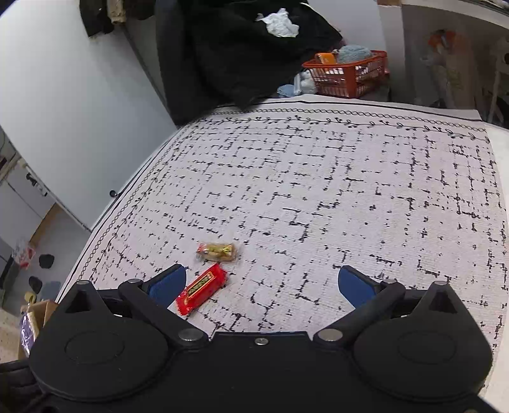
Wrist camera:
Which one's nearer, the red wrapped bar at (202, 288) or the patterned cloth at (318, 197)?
The red wrapped bar sits closer.

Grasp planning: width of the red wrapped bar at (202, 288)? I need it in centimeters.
Just about 2.5 centimeters.

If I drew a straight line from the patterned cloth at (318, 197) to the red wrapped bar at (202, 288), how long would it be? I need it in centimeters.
Best guess: 17.0 centimeters.

